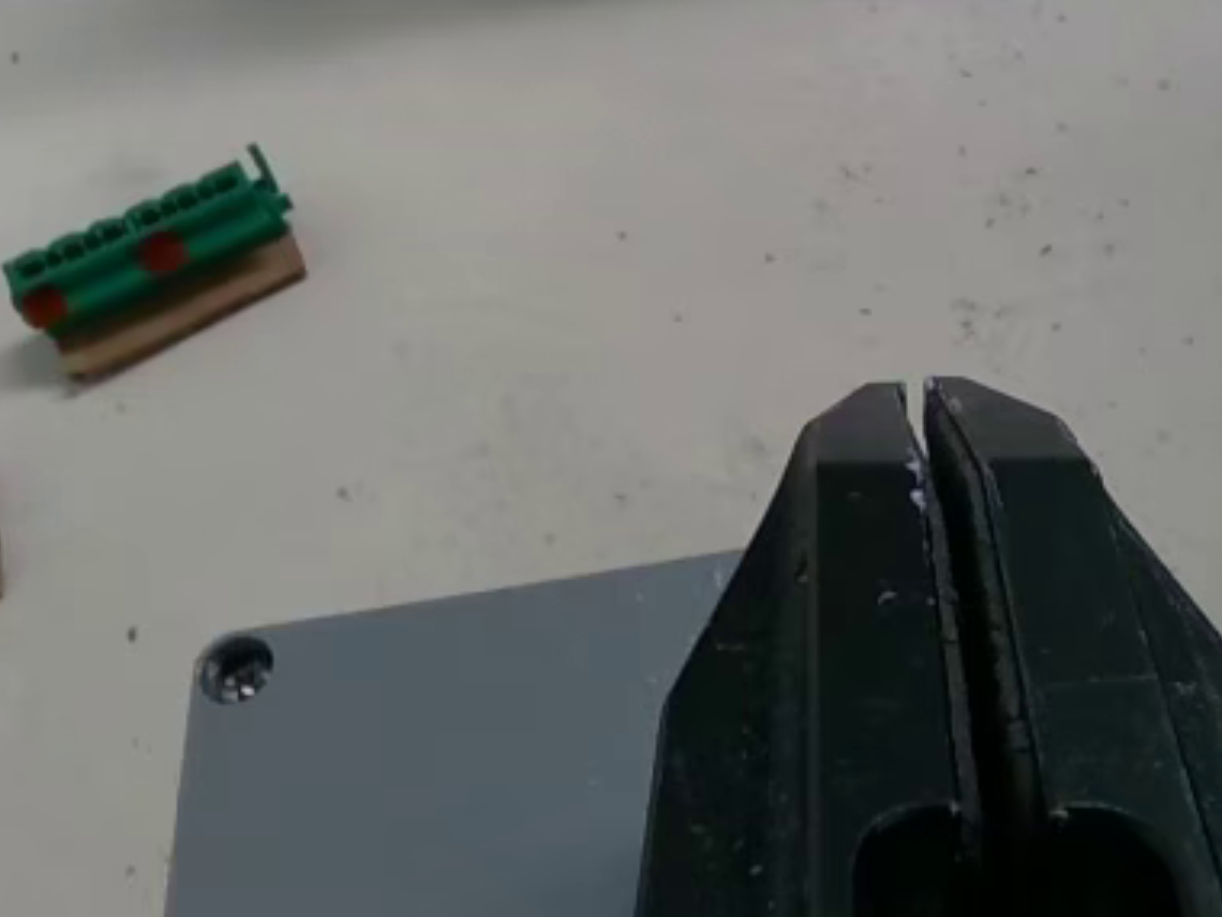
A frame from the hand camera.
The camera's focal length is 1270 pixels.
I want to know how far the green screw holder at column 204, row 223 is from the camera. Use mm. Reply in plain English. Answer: It's about 226 millimeters away.
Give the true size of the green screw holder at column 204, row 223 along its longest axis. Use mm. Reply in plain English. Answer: I'd say 48 millimeters.
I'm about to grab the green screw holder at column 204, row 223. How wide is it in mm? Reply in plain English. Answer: Roughly 15 millimeters.
